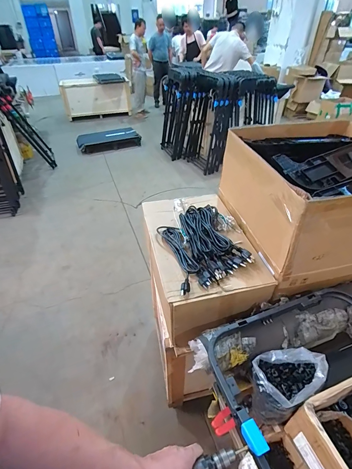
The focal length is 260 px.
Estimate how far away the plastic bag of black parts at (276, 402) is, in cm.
73.8
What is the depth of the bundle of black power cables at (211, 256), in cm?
92.6
